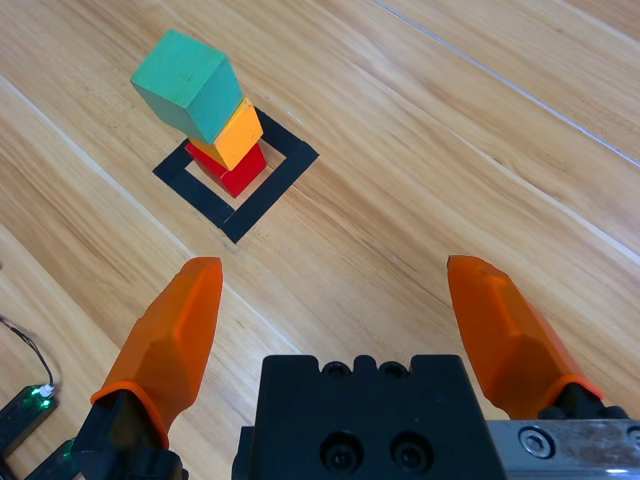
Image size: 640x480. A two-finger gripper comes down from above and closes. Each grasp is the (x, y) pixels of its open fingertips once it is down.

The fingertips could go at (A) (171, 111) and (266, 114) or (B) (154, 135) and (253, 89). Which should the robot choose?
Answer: B

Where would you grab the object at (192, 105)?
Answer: [[161, 156], [236, 51]]

